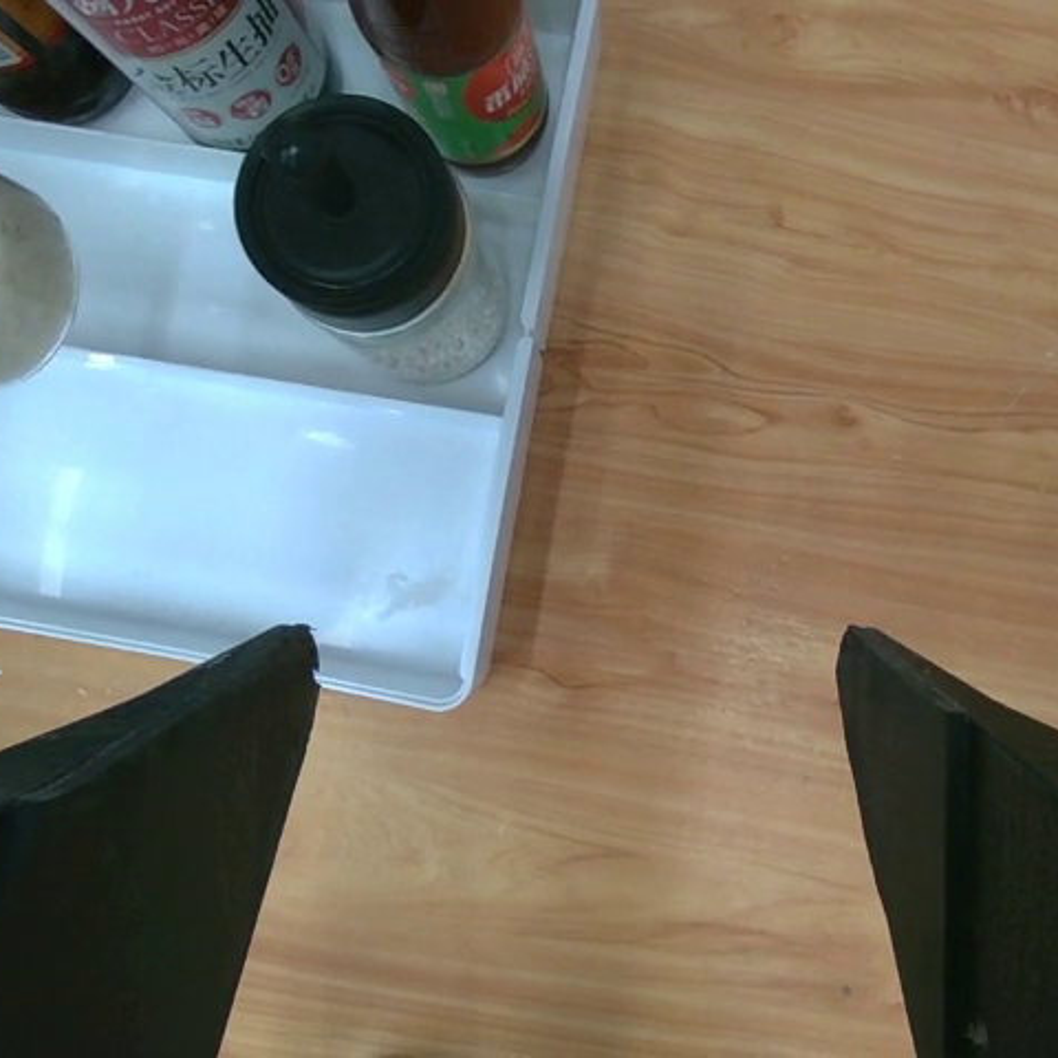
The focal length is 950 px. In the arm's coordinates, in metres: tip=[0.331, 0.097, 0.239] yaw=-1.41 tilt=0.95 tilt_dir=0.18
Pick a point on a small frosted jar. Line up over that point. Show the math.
Small frosted jar: at (362, 241)
Spot straight below the gripper: (612, 619)
Gap right in the picture ≈ -0.066 m
Gap up in the picture ≈ 0.107 m
Picture right, in the arm's axes = (cos(yaw), sin(yaw)) = (cos(-1.41), sin(-1.41)) = (0.160, -0.987)
Picture up, in the arm's axes = (-sin(yaw), cos(yaw)) = (0.987, 0.160)
Move = gap right * picture right + gap up * picture up = -0.066 * (0.160, -0.987) + 0.107 * (0.987, 0.160) = (0.095, 0.082) m
Target = tip + move = (0.331, 0.097) + (0.095, 0.082) = (0.426, 0.179) m
Length of the move = sqrt(0.095^2 + 0.082^2) = 0.125 m
Already lined up (within 0.02 m)? 0.125 >= 0.02, so no
